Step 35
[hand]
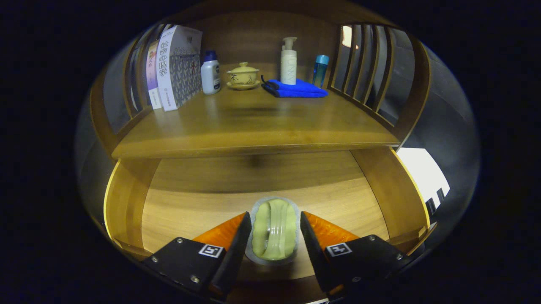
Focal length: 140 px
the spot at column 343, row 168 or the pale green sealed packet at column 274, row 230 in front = the pale green sealed packet at column 274, row 230
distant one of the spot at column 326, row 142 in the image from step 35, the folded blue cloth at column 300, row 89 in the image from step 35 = the folded blue cloth at column 300, row 89 in the image from step 35
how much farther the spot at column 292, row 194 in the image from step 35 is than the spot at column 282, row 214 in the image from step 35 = 7.2 cm
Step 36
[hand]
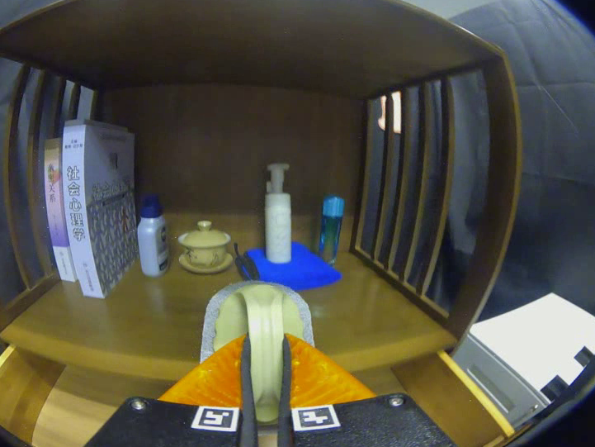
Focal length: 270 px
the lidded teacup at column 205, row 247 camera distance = 36.6 cm
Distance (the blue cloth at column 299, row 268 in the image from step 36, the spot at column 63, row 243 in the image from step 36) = 35.5 cm
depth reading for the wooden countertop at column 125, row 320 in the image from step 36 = 24.8 cm
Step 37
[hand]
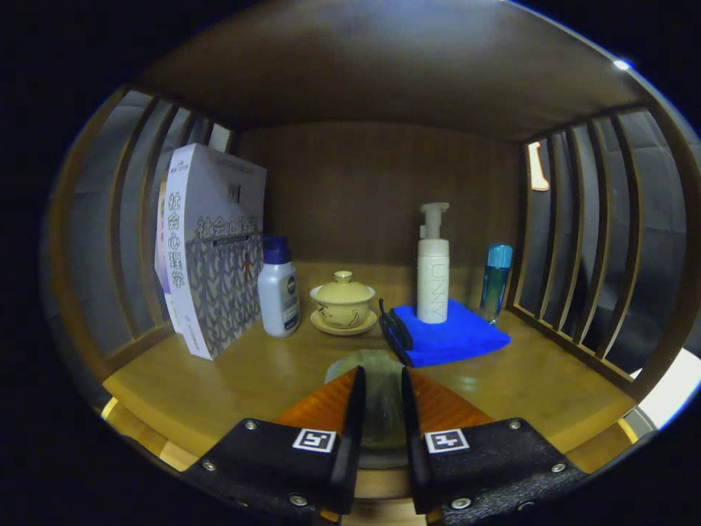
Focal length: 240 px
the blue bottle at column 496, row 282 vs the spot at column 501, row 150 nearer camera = the blue bottle at column 496, row 282
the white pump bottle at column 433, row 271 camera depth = 28.8 cm
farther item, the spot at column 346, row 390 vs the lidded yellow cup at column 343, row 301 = the lidded yellow cup at column 343, row 301
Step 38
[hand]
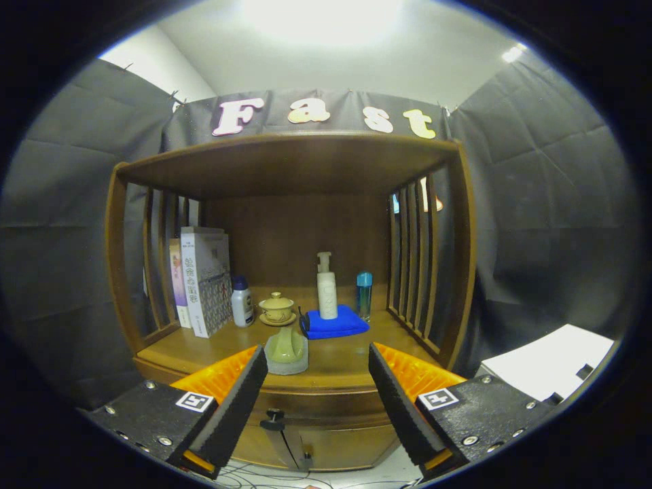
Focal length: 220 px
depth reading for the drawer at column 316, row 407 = 23.9 cm
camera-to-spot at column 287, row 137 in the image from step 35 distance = 16.6 cm
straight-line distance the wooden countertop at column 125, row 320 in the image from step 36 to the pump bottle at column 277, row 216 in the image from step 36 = 28.1 cm
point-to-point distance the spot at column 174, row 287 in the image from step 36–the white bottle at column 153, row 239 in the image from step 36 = 8.4 cm
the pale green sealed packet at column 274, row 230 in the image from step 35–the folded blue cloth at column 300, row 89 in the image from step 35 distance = 30.9 cm
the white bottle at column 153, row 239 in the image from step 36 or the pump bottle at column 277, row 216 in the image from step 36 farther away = the pump bottle
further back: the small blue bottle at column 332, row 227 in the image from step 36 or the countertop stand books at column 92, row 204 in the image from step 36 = the small blue bottle
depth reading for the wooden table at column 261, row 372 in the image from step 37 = 20.3 cm
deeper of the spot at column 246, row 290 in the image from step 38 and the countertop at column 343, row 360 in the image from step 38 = the spot at column 246, row 290 in the image from step 38
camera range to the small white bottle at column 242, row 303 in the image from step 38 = 45.2 cm
